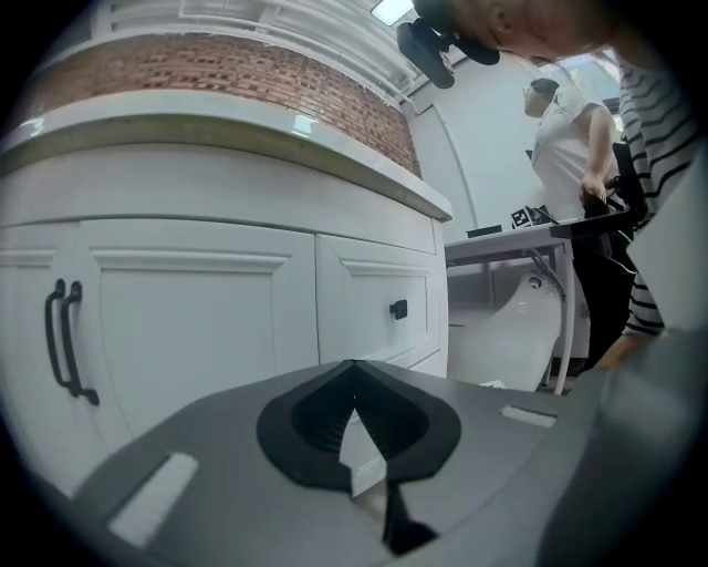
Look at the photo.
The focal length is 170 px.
Prompt: Which of the surface at (x=449, y=151) and the surface at (x=429, y=280) is at the greater distance from the camera? Use a full sentence.
Response: Ranking the surface at (x=449, y=151) and the surface at (x=429, y=280) by depth, the farther comes out as the surface at (x=449, y=151).

Prompt: Figure out whether the surface at (x=475, y=279) or the surface at (x=377, y=287) is nearer the camera. Use a full sentence.
Response: Looking at the surface at (x=377, y=287) and the surface at (x=475, y=279), the camera sits closer to the surface at (x=377, y=287).

Prompt: What's the depth to the surface at (x=396, y=143)? Use a full sentence.
Response: The depth of the surface at (x=396, y=143) is 45.4 in.

Prompt: How far is the surface at (x=377, y=287) from the surface at (x=396, y=143)? Use a full sentence.
Response: As the crow flies, the surface at (x=377, y=287) to the surface at (x=396, y=143) is 59.7 in.

Prompt: Tell me the distance between the camera and the surface at (x=426, y=227). Use a full sentence.
Response: The surface at (x=426, y=227) is at a depth of 13.8 in.

Prompt: Please report the distance between the lens and the surface at (x=309, y=131). Use a full sentence.
Response: The distance from the camera to the surface at (x=309, y=131) is 6.2 in.

